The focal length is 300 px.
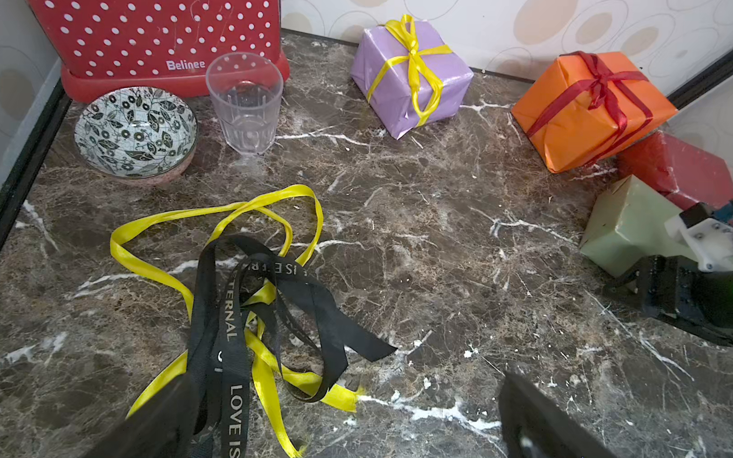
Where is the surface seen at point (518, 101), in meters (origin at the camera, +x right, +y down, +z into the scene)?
(0.274, -0.219, 0.569)

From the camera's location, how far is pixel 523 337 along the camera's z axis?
0.405 m

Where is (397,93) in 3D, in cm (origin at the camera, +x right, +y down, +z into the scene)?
(4.3, -18.0, 42.9)

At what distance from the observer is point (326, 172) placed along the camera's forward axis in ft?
1.380

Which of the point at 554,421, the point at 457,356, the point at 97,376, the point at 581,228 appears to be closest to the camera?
the point at 554,421

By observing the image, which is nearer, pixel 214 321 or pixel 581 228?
pixel 214 321

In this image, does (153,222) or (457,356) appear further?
(457,356)

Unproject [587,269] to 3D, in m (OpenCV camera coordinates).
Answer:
(0.329, 0.056, 0.481)

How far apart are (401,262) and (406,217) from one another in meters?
0.063

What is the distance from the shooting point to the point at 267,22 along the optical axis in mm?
365

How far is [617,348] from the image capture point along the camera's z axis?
1.438ft

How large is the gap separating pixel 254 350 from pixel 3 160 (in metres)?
0.389

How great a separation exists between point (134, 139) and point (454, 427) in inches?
18.76

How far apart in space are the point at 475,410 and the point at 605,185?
0.460 m

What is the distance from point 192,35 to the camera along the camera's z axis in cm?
33.6

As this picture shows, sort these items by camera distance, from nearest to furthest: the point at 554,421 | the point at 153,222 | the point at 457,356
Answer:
1. the point at 554,421
2. the point at 153,222
3. the point at 457,356

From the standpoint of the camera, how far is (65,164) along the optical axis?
1.064 feet

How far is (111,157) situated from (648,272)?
645 millimetres

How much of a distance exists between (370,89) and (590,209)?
0.413m

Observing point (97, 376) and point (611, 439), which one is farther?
point (611, 439)

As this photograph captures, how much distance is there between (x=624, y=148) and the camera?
573 millimetres

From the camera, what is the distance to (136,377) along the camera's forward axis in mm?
273

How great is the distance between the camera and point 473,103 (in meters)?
0.570
